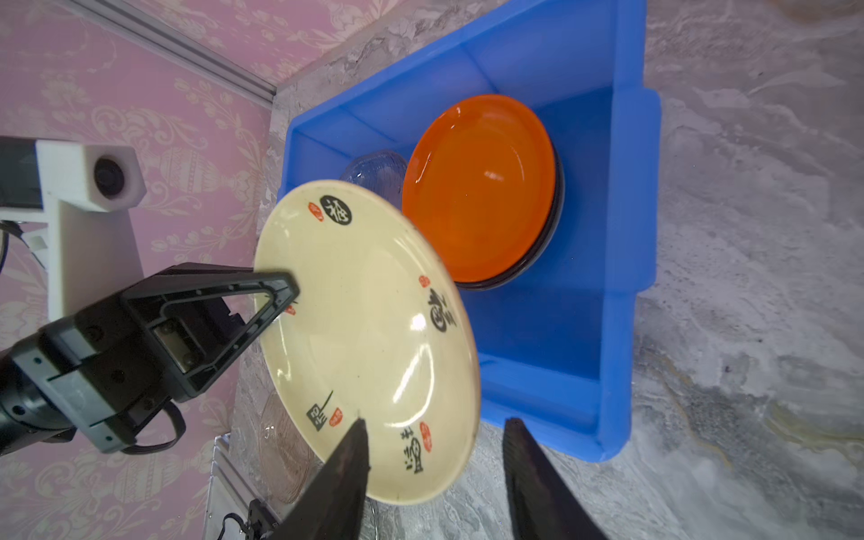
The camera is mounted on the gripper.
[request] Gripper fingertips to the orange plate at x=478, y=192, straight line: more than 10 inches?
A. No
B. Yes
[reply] A
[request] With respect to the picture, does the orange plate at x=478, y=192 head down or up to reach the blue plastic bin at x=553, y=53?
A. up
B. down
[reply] A
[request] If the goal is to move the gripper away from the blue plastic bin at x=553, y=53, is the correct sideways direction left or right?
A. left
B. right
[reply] A
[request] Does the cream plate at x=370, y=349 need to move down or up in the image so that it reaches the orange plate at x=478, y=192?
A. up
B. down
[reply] A
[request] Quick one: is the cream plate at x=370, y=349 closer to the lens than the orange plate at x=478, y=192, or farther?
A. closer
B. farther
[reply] A
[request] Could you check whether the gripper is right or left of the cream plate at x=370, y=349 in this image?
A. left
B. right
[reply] B
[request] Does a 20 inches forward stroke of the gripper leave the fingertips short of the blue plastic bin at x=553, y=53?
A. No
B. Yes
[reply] A
